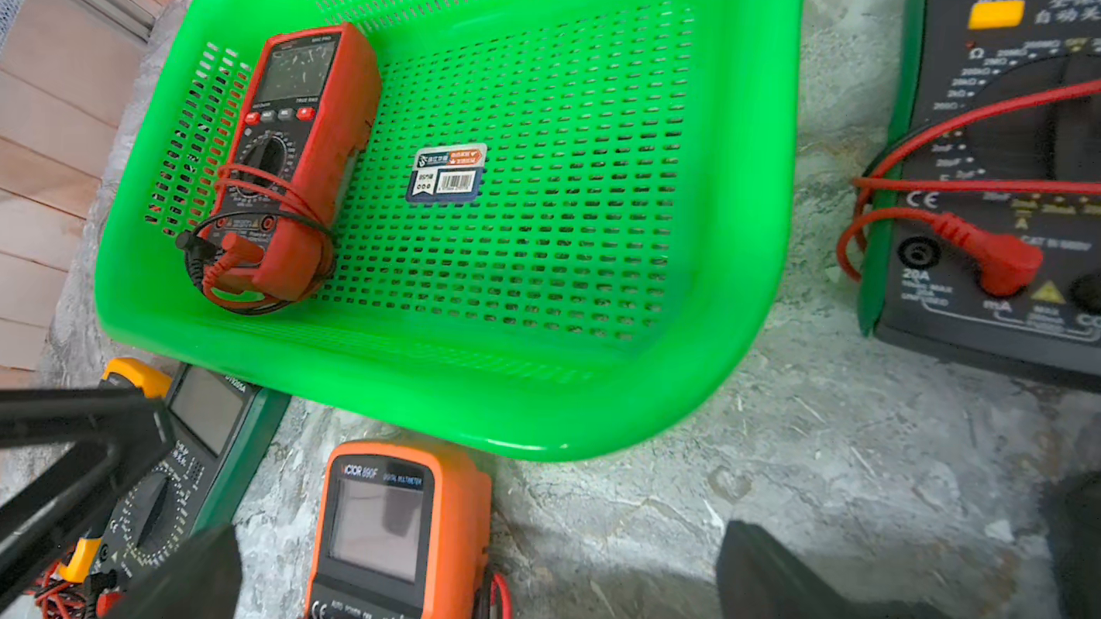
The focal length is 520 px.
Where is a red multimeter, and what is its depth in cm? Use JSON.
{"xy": [262, 245], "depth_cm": 30.3}
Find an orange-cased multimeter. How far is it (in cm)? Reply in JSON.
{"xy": [407, 494], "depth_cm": 21.8}
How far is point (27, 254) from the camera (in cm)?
62.8
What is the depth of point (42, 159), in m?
0.644
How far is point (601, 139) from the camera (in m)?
0.272
